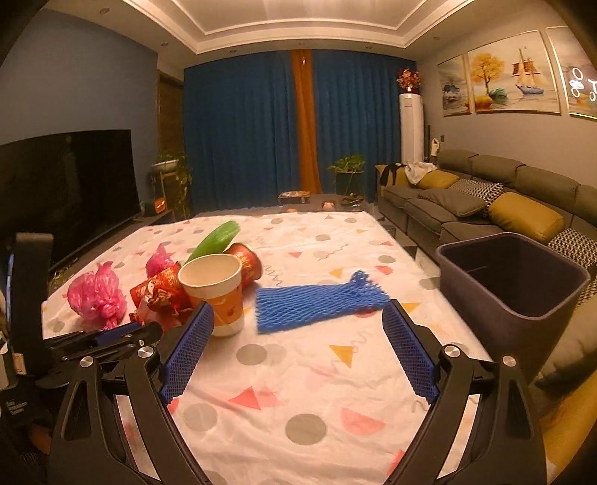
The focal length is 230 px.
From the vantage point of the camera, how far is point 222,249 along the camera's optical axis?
30.7 cm

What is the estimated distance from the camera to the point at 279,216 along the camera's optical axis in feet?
2.188

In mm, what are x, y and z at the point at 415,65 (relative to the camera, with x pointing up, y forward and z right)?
(2897, 2524, 1914)

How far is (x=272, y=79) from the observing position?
106.25 inches

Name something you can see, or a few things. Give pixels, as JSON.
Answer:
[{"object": "dark bin", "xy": [511, 276]}, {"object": "blue foam net", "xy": [317, 299]}, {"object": "television", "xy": [67, 179]}]

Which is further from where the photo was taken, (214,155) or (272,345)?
(214,155)

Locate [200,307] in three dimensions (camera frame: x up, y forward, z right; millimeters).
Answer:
(-30, 101, -46)

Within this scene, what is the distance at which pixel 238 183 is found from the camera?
10.632ft

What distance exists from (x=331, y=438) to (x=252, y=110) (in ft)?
11.454

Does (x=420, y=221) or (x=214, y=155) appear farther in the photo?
(x=214, y=155)

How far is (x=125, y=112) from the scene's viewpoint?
1.522m

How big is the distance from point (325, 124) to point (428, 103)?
1.644 meters

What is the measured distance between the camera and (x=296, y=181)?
3.258 metres

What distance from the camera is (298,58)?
2.571m

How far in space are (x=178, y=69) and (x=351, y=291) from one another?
3875mm

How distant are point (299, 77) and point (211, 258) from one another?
3.429 metres

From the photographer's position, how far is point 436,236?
4.838 ft

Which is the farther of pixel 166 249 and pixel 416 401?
pixel 166 249
